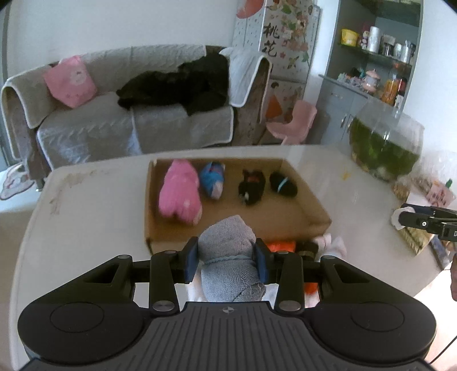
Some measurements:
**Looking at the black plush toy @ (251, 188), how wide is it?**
53 mm.

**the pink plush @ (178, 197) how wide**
65 mm.

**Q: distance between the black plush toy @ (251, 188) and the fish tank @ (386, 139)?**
538 mm.

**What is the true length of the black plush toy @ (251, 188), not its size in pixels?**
81 mm.

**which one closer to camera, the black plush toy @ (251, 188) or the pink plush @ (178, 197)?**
The pink plush.

